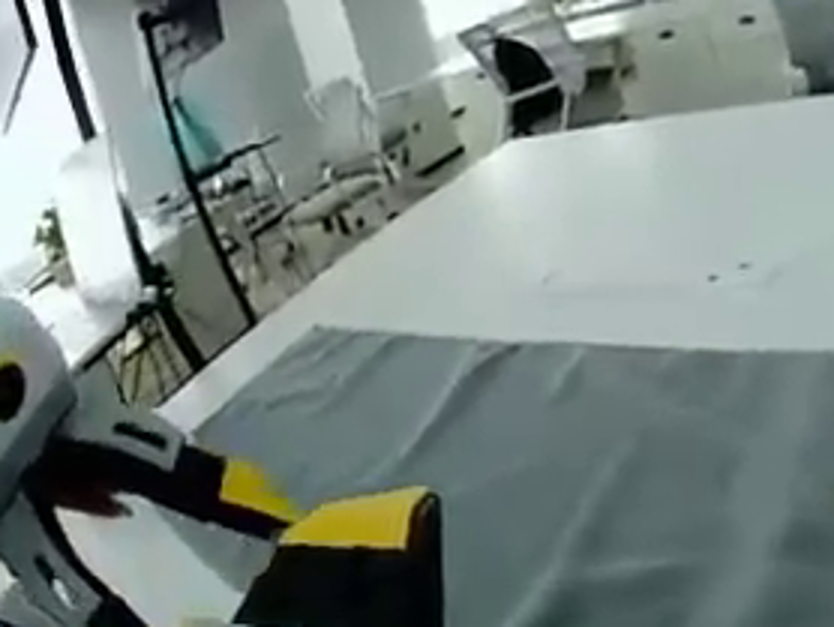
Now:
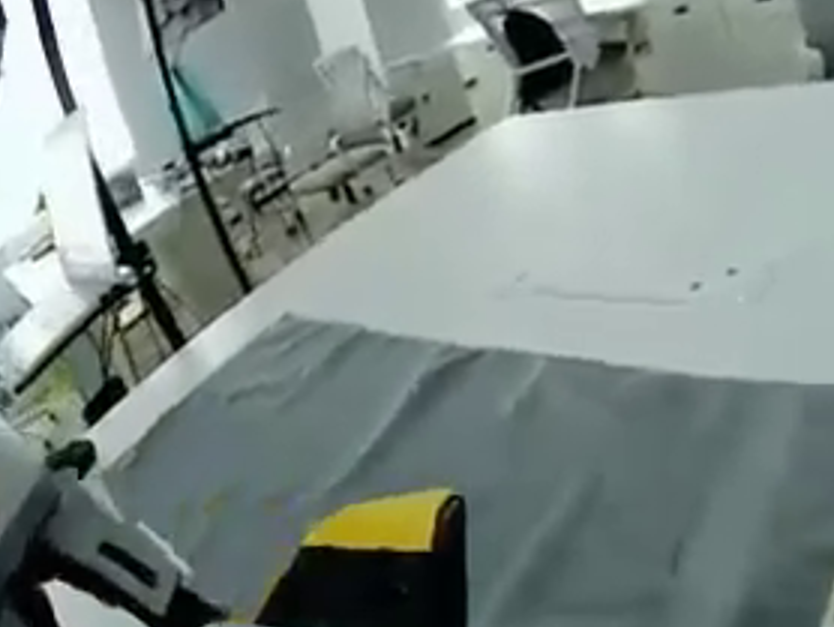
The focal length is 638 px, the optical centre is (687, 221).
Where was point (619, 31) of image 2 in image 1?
[606, 57]
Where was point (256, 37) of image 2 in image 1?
[249, 69]
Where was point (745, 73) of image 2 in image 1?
[731, 94]
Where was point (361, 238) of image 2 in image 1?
[382, 254]
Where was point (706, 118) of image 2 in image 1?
[705, 133]
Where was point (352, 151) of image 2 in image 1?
[345, 182]
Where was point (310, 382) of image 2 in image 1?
[351, 383]
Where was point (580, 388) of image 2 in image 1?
[618, 368]
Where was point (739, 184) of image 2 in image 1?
[743, 190]
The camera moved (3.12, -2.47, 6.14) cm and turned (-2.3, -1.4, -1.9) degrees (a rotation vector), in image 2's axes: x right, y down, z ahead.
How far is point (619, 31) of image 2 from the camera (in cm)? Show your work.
Same point in image 1: (606, 57)
Lens distortion: small
With the camera's turn undone = (606, 57) rotated by (2.3, 1.4, 1.9) degrees = (627, 28)
Parallax in x = 627 - 619 = 8 px, too small to triangulate
Estimated depth ≈ 307.7 cm
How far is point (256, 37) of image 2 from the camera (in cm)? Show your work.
Same point in image 1: (249, 69)
Lens distortion: too large to triangulate
Estimated depth ≈ 395.7 cm
